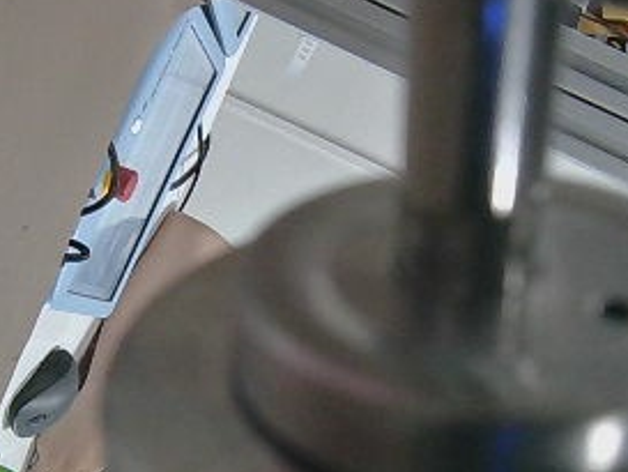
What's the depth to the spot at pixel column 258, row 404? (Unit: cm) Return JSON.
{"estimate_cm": 13.7}

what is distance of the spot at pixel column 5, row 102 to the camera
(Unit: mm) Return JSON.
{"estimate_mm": 480}

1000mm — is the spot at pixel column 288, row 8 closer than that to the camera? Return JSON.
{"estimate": true}

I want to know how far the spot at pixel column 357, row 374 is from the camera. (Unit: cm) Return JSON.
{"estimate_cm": 12.7}

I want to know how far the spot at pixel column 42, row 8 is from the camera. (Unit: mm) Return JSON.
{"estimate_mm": 476}

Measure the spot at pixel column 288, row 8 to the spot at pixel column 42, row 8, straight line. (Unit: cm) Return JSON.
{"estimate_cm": 16.2}

